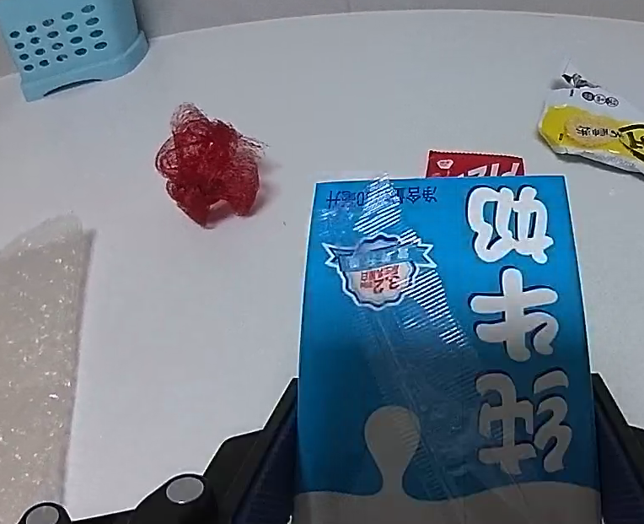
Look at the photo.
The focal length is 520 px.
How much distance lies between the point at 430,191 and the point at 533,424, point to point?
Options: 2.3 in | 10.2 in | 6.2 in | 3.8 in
2.3 in
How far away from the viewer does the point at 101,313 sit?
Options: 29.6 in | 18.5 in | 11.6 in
11.6 in
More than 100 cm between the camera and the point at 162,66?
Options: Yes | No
No
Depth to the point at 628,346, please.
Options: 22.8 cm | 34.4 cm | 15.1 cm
22.8 cm
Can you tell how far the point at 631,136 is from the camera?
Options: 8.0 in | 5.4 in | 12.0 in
12.0 in
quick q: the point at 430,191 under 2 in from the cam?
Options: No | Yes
No
